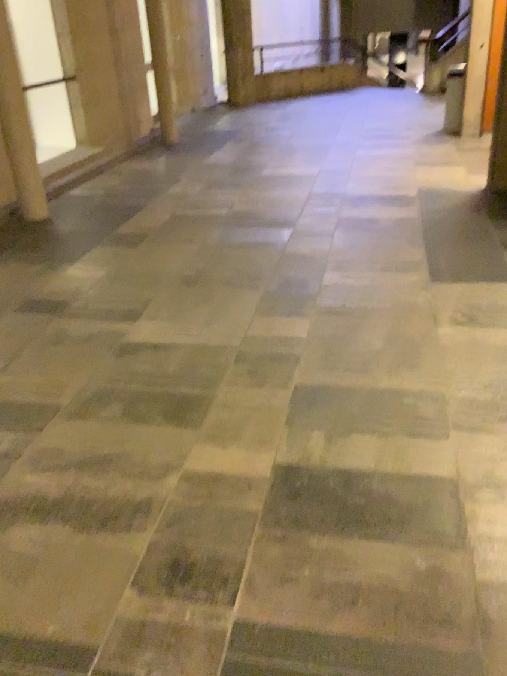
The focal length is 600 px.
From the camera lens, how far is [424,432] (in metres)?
2.18

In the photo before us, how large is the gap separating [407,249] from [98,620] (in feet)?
9.89

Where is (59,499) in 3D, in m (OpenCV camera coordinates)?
(-0.63, 0.52, 1.96)

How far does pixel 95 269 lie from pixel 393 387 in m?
2.21

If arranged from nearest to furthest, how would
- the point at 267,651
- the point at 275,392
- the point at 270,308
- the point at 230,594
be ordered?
the point at 267,651 < the point at 230,594 < the point at 275,392 < the point at 270,308

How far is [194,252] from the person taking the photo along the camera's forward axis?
4.03m

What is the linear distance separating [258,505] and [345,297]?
1.62 metres

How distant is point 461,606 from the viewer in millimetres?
1534

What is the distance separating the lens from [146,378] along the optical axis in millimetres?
2608

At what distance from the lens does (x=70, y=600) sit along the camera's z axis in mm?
1610

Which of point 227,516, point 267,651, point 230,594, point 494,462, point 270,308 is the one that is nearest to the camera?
point 267,651

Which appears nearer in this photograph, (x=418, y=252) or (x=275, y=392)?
(x=275, y=392)

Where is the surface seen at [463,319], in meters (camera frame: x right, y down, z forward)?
(1.04, -0.09, 2.95)

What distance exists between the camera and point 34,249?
14.0ft

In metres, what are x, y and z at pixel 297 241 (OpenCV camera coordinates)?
(0.31, -0.67, 4.12)

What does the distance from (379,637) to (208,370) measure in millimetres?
1406

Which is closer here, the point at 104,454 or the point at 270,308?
the point at 104,454

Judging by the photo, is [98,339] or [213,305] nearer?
[98,339]

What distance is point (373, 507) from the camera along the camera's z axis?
6.08ft

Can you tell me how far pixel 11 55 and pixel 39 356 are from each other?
2966 mm

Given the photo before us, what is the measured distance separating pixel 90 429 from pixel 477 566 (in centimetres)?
143

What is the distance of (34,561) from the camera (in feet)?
5.71

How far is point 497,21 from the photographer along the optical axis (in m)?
4.44
